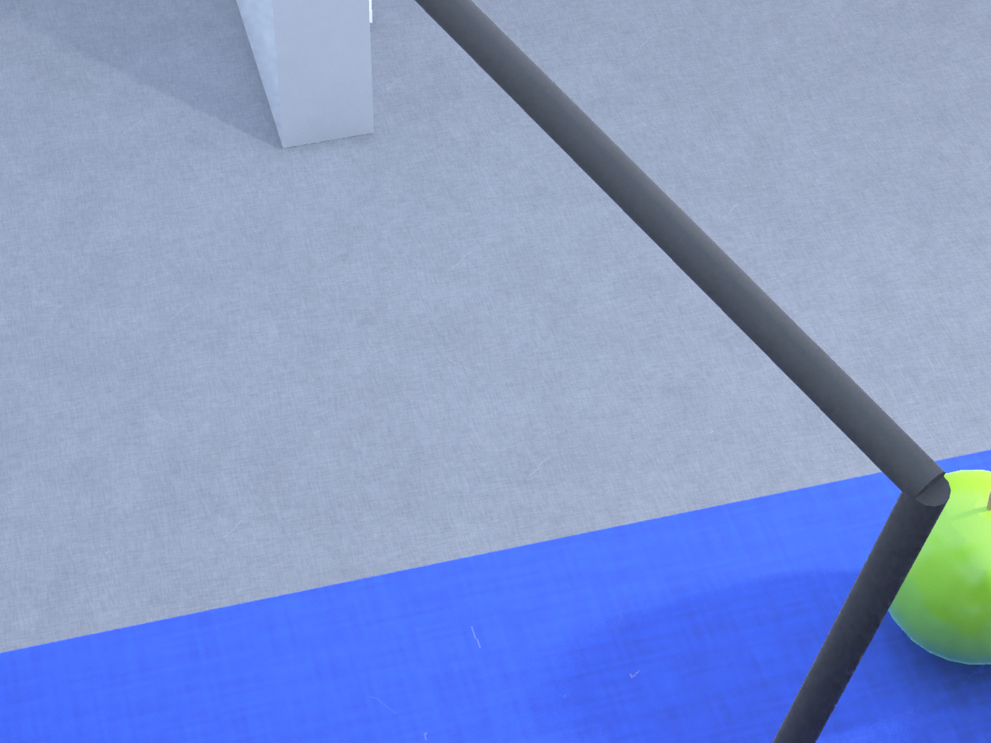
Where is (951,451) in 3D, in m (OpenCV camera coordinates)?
(0.430, 0.076, 2.305)

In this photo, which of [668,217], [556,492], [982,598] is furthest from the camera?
[556,492]

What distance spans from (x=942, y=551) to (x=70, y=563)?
137.8 centimetres

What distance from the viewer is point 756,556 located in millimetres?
1030

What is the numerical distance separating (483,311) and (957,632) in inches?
59.01

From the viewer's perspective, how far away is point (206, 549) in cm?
221.7

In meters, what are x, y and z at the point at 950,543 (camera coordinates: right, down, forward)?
(0.176, 0.067, 0.948)

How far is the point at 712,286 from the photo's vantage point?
0.675m

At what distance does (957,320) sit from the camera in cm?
242.5

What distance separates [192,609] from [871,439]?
1.571m

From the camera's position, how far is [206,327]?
2.412m

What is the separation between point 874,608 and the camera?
69.5cm

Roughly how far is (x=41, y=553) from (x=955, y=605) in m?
1.398

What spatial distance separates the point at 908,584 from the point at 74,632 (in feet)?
4.315

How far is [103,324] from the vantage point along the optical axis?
2.414 metres

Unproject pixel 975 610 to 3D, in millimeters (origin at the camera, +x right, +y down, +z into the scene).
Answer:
(186, 92, 945)

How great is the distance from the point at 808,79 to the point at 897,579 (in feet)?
6.714

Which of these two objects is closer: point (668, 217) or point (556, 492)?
point (668, 217)

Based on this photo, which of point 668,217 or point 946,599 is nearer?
point 668,217

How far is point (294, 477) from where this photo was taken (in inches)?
89.67

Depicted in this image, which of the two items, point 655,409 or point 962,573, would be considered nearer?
point 962,573

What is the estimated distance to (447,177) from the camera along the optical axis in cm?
256.7

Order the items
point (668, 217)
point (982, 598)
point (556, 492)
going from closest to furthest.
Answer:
point (668, 217) < point (982, 598) < point (556, 492)
